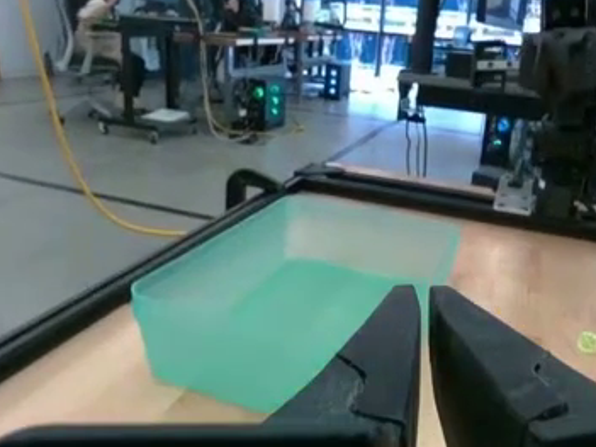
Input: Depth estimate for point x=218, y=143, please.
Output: roughly 469.3 cm
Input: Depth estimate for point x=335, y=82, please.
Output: roughly 555.1 cm
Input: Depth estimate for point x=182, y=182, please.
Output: roughly 372.8 cm
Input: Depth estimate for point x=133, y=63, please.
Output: roughly 467.4 cm
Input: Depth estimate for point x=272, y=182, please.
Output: roughly 75.8 cm
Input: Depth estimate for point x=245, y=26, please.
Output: roughly 503.0 cm
